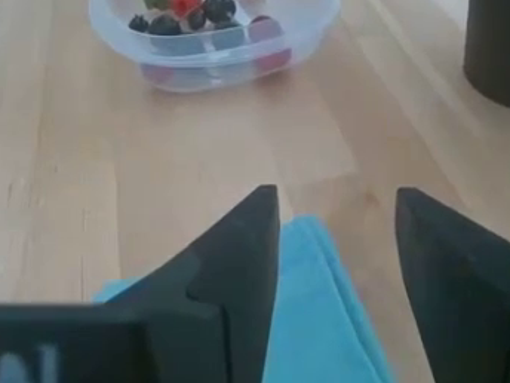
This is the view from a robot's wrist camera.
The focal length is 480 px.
### The dark berry located at 218,3 is to the right of the end effector, true?
nope

### fingertips to the dark berry located at 218,3, forward component along the approach axis only, in millimetres? Answer in a sentence.
The approach-axis offset between the TCP and the dark berry located at 218,3 is 291 mm.

### Project the fingertip-to-teal cloth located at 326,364 vector onto the approach axis: how long is it, in millimetres? Answer in a sentence.
In the gripper's forward direction, the gap from the tips to the teal cloth measures 46 mm.

### gripper cam: up or down to line up with the teal cloth? Answer in a sentence.
To aim directly at the teal cloth, the end effector must shift, in its own camera frame, down.

